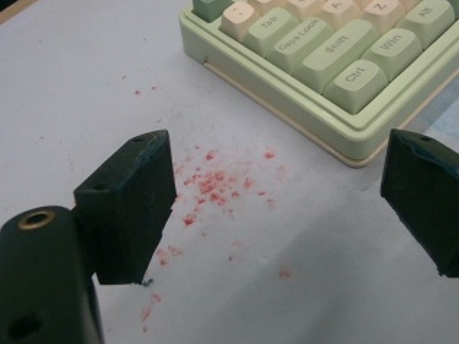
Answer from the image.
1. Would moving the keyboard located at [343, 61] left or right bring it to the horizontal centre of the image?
left
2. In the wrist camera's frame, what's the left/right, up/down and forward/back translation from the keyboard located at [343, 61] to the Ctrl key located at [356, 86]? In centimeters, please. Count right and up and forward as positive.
[0.3, -1.4, -1.1]
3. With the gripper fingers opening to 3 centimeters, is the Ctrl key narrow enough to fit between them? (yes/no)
yes
